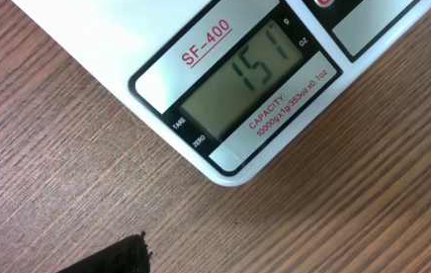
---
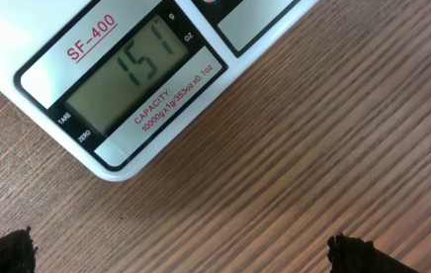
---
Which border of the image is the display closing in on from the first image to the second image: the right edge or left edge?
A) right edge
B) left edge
B
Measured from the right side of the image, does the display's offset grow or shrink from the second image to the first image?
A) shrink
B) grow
A
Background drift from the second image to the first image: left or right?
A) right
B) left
A
